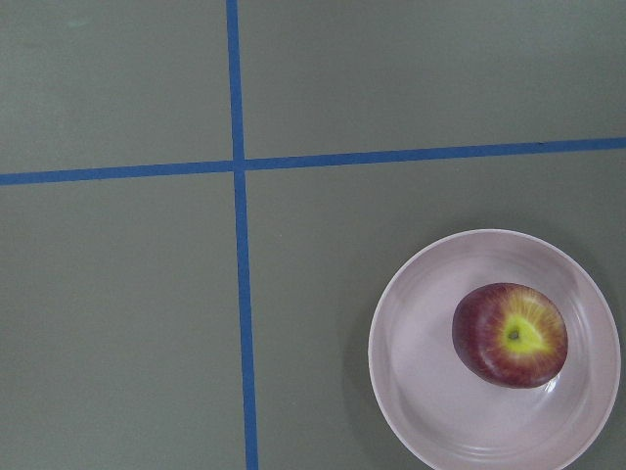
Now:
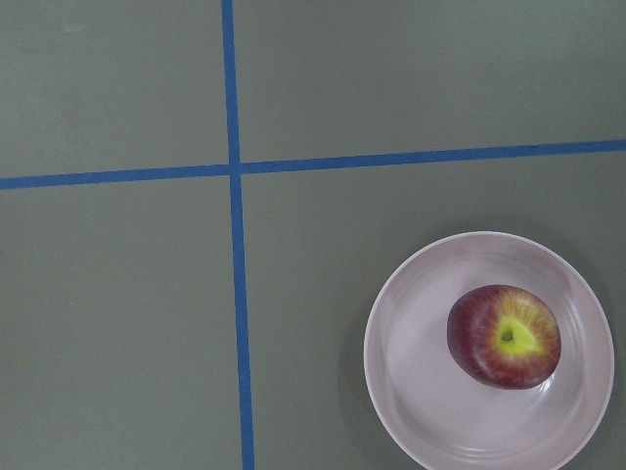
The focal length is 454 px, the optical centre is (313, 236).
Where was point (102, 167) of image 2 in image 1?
[105, 163]
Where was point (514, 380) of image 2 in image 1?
[521, 379]
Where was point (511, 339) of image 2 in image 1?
[517, 337]
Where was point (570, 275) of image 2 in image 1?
[577, 273]
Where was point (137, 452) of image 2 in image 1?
[140, 450]
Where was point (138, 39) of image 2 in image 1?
[142, 34]
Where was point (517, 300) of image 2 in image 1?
[524, 298]
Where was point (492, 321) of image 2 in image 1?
[498, 319]
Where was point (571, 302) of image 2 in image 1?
[577, 300]
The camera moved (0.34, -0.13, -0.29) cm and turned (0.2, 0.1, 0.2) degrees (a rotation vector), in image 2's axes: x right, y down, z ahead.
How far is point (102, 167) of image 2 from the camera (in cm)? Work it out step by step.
In image 1: (105, 163)
Lens distortion: small
Corrected for the turn = (105, 163) rotated by (-0.2, -0.1, -0.2) degrees = (104, 165)
Shift in x = 104 − 102 = 2 px, too small to triangulate
Depth by eye ≈ 40.8 cm
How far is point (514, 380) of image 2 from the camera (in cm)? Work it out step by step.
In image 1: (521, 379)
Lens distortion: small
Corrected for the turn = (521, 379) rotated by (-0.2, -0.1, -0.2) degrees = (521, 380)
Shift in x = 521 − 514 = 7 px, too small to triangulate
Depth by eye ≈ 31.4 cm
